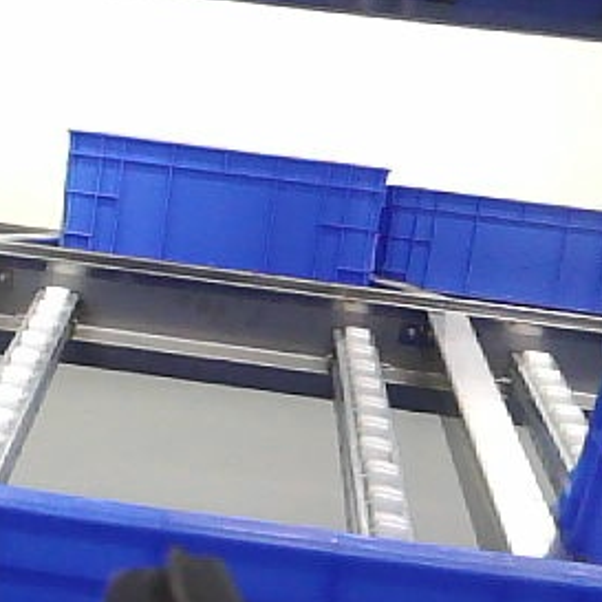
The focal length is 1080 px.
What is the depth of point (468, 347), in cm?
103.9
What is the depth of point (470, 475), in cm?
86.2
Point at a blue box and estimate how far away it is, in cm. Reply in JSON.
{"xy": [274, 215], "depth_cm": 147.0}
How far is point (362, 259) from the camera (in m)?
1.476
